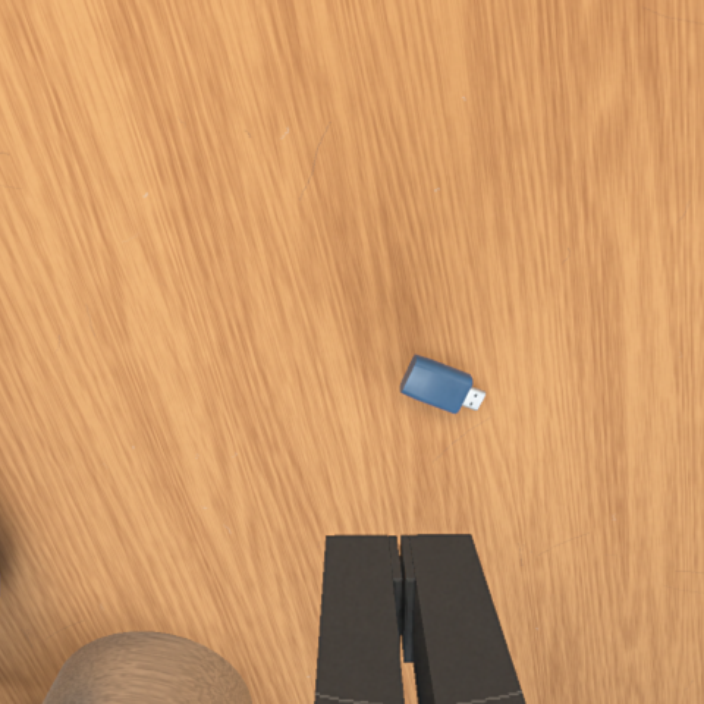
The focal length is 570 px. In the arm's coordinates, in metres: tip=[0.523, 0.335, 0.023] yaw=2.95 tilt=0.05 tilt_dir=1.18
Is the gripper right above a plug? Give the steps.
Plug: pixel (440, 386)
Where the gripper would land: (381, 403)
Error right in the picture ≈ 0.020 m
Error up in the picture ≈ 0.011 m
Picture right, in the arm's axes = (cos(yaw), sin(yaw)) = (cos(2.95), sin(2.95)) = (-0.982, 0.190)
Picture up, in the arm's axes = (-sin(yaw), cos(yaw)) = (-0.190, -0.982)
Move = error right × picture right + error up × picture up = 0.020 × (-0.982, 0.190) + 0.011 × (-0.190, -0.982) = (-0.022, -0.007) m
New position = tip + move = (0.523, 0.335) + (-0.022, -0.007) = (0.501, 0.328) m
Length of the move = √((-0.022)² + (-0.007)²) = 0.023 m
Lined up (within 0.02 m)? 0.023 ≥ 0.02, so no
